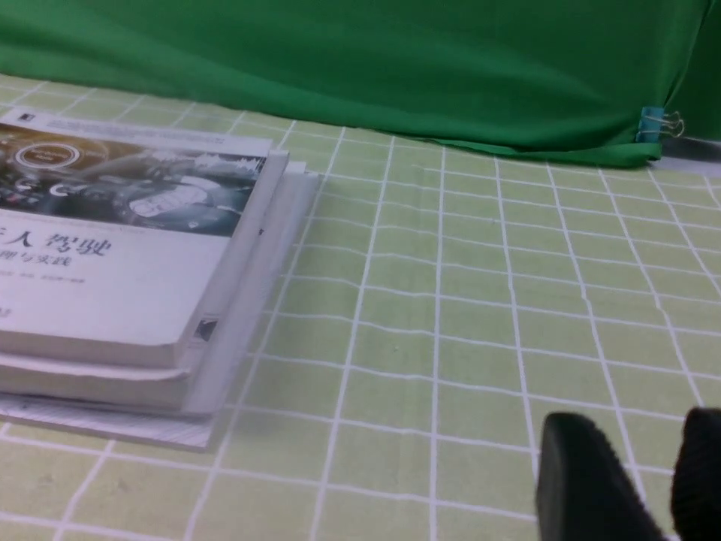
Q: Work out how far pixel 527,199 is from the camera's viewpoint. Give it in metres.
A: Roughly 0.527 metres.
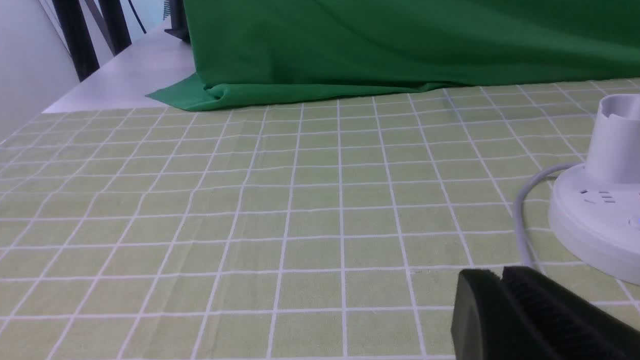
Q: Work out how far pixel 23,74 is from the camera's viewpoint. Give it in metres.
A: Roughly 1.985 metres.
